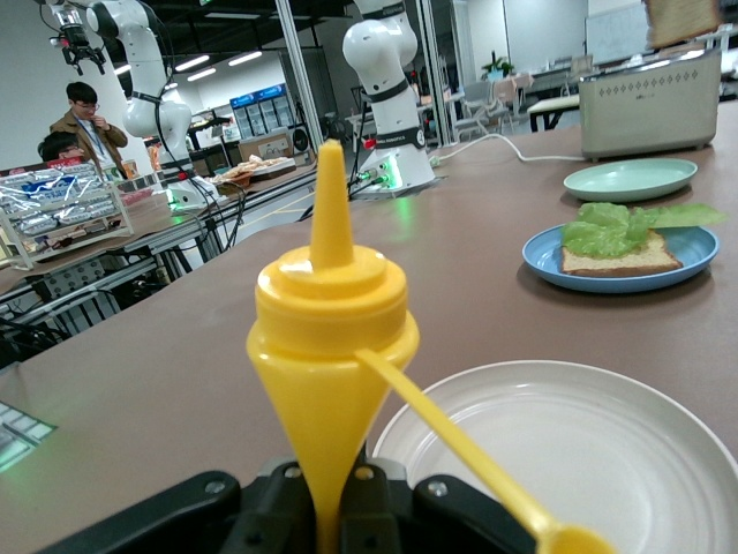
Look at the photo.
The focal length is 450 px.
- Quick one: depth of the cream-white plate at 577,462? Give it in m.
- It's roughly 0.27 m from the lens.
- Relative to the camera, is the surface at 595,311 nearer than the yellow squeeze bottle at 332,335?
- no
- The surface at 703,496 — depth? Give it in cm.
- 23 cm.
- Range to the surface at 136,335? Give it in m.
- Approximately 0.64 m.
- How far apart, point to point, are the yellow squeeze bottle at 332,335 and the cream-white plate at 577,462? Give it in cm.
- roughly 25 cm
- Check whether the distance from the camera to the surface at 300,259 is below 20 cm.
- yes
